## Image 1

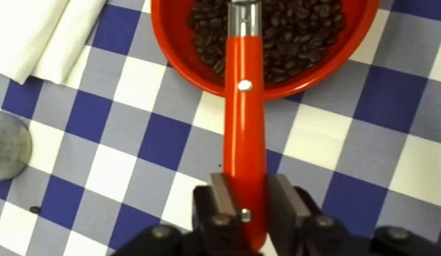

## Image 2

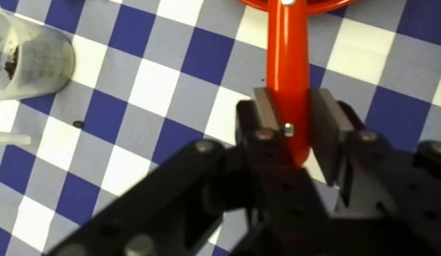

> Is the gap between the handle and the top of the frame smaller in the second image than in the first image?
Yes.
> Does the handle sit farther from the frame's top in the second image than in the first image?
No.
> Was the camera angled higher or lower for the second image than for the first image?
Lower.
